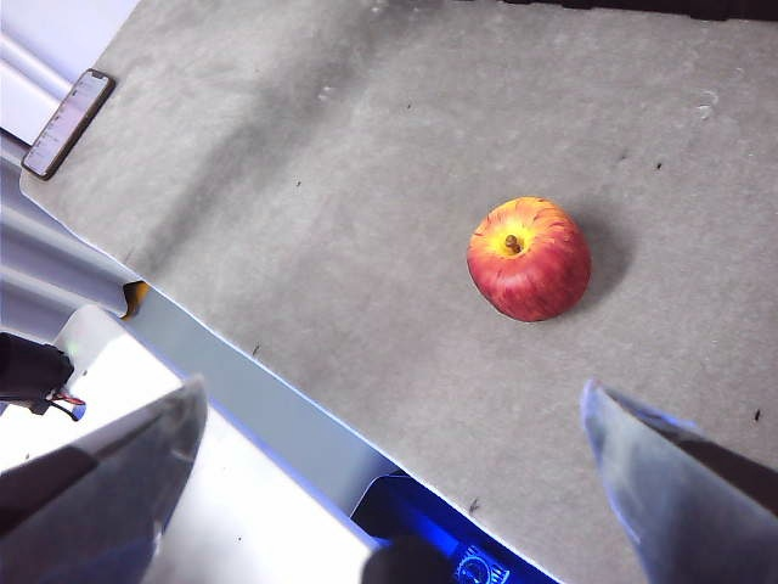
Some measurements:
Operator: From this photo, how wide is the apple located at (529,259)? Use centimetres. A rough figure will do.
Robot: I'd put it at 8 centimetres.
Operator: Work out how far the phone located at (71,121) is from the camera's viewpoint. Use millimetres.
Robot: I'd say 733 millimetres.
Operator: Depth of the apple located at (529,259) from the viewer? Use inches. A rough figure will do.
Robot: Depth: 12 inches.
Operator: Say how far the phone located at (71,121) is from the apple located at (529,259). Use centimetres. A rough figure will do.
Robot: Just about 69 centimetres.
